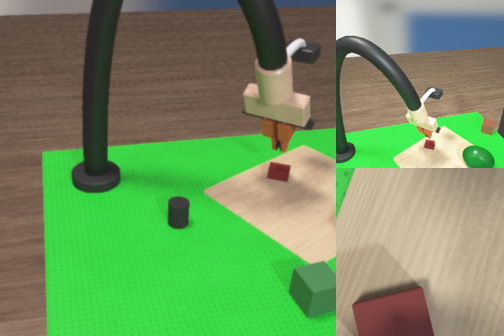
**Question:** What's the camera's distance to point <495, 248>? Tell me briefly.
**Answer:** By my estimate, point <495, 248> is 22.7 centimetres from the camera.

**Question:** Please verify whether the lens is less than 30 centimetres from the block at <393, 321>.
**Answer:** yes

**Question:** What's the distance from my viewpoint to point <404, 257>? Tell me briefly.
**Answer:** The scene depth at point <404, 257> is 22.2 centimetres.

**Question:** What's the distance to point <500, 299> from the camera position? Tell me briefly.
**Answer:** Point <500, 299> lies at roughly 22.7 centimetres from the camera.

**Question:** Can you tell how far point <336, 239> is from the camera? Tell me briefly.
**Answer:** Point <336, 239> lies at roughly 21.9 centimetres from the camera.

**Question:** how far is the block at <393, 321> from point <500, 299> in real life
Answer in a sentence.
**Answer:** The Euclidean distance from point <500, 299> to the block at <393, 321> measures 6.8 centimetres.

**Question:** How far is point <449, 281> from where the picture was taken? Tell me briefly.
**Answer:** The image puts point <449, 281> at a depth of 22.4 centimetres.

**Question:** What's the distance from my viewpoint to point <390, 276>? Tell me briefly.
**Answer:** Looking through the camera, point <390, 276> is about 22.1 centimetres away.

